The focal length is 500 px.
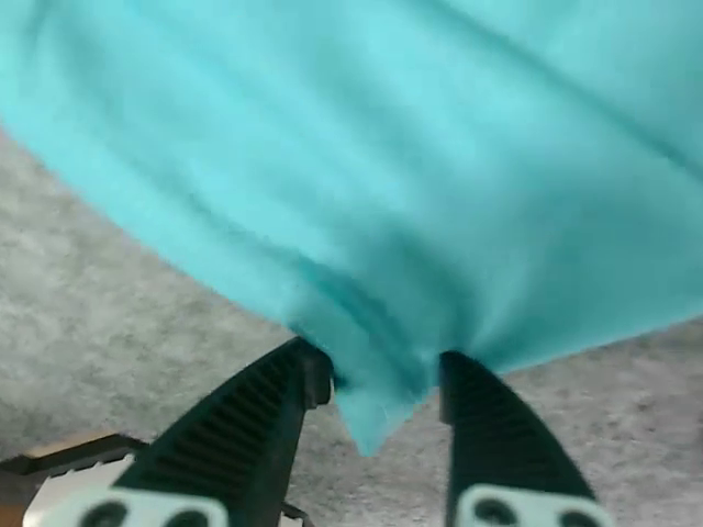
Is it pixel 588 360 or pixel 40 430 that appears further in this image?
pixel 40 430

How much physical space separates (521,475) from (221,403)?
5.7cm

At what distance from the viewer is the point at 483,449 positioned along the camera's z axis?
0.087 m

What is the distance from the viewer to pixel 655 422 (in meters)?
0.121

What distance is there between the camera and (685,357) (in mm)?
107

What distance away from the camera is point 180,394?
0.140m

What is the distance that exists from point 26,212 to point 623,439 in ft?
0.495

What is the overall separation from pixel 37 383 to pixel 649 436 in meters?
0.168

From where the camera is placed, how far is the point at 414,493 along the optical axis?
0.156 meters

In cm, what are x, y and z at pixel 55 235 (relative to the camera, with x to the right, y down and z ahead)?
(-6.4, -0.5, 11.0)

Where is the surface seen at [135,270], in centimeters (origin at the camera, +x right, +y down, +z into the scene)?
(-4.8, 0.2, 11.3)

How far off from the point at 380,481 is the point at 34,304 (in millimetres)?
109

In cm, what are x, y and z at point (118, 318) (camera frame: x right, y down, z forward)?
(-5.7, 1.5, 12.4)

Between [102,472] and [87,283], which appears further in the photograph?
[102,472]

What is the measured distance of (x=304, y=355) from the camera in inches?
4.62

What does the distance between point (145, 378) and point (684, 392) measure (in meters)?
0.135

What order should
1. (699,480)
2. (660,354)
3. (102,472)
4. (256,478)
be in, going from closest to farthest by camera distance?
(256,478) → (660,354) → (699,480) → (102,472)

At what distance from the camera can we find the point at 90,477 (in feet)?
0.556

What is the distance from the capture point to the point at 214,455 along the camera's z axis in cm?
8.7

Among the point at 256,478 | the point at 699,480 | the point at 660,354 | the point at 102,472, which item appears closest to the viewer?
the point at 256,478

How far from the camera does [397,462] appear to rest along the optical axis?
5.75 inches

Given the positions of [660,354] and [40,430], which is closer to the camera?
[660,354]

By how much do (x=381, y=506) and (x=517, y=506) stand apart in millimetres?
102
